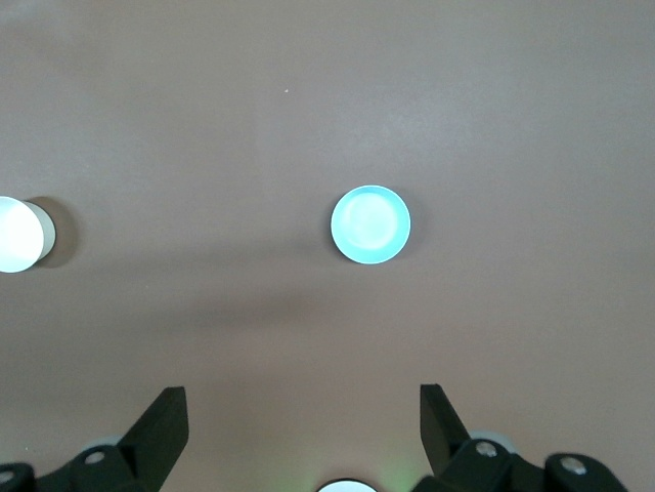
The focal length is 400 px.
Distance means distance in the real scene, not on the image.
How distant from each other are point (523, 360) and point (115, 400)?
0.725 meters

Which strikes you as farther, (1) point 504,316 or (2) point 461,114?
(1) point 504,316

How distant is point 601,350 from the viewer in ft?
2.180

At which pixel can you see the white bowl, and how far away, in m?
(15, 234), 0.597 m

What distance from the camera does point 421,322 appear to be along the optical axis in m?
0.666

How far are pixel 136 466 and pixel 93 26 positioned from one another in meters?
0.697

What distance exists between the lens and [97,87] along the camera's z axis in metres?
0.613

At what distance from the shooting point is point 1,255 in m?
0.601

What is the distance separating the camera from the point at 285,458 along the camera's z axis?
72.2 cm

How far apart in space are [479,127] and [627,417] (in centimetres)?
56.7

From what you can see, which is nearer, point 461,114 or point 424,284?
point 461,114

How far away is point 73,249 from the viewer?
662 mm

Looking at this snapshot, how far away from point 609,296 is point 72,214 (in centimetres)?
89.9

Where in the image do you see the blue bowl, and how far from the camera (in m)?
[369, 226], 0.632 m

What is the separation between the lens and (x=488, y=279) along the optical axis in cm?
64.9

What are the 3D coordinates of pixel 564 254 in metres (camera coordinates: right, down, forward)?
(0.380, 0.012, 0.638)

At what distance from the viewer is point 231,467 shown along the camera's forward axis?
72.9 cm

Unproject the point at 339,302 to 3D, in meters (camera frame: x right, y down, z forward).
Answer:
(0.015, 0.092, 0.665)
